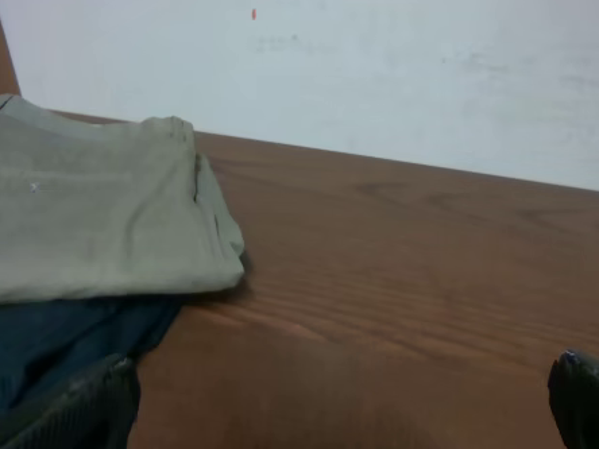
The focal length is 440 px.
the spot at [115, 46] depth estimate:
61.2 centimetres
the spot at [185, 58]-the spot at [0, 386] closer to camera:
The spot at [0, 386]
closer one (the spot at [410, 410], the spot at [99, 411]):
The spot at [99, 411]
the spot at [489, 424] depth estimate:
26.6 centimetres
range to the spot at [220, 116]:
63.2 centimetres
